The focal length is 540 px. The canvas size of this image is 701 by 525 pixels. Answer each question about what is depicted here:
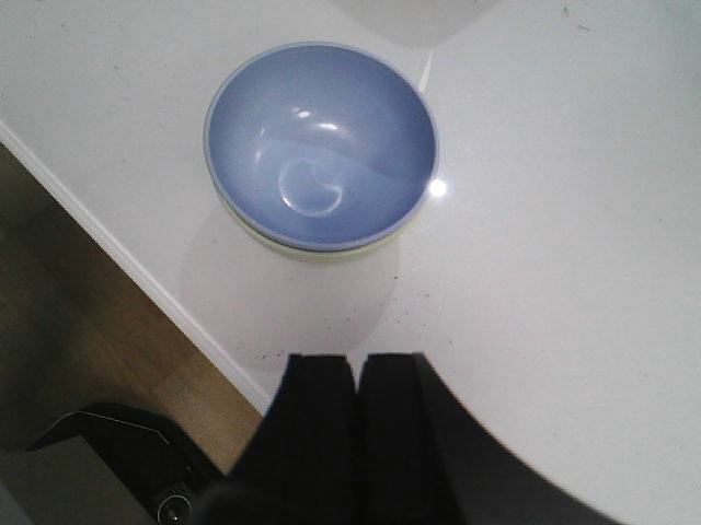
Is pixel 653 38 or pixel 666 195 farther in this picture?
pixel 653 38

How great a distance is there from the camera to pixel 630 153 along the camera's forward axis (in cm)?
40.8

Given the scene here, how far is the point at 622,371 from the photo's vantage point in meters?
0.340

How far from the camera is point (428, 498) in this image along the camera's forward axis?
7.7cm

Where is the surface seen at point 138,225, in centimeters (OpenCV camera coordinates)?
(-13.9, -1.6, 36.2)

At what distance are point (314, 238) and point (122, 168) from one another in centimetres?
15.1

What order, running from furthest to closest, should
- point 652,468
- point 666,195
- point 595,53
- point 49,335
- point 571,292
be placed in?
point 49,335 → point 595,53 → point 666,195 → point 571,292 → point 652,468

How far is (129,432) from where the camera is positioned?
91.0 centimetres

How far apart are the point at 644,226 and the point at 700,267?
44 mm

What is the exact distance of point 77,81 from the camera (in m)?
0.406

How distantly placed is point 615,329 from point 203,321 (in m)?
0.263

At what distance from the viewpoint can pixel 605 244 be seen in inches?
14.78

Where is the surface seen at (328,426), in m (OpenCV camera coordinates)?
(-0.003, 0.029, 0.089)

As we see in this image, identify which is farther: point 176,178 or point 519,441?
point 176,178

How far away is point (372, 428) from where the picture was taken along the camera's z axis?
0.092m

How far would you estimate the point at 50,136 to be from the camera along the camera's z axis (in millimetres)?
386

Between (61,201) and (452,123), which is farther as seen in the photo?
(452,123)

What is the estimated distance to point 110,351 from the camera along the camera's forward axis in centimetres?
105.0

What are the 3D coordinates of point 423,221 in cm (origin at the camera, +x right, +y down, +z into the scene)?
(5.3, -2.0, 37.5)

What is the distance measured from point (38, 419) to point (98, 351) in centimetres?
15.0

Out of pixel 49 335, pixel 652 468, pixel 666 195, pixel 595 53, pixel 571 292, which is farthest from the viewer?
pixel 49 335

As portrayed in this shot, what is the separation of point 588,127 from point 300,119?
0.730ft

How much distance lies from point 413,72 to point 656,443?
30.6cm
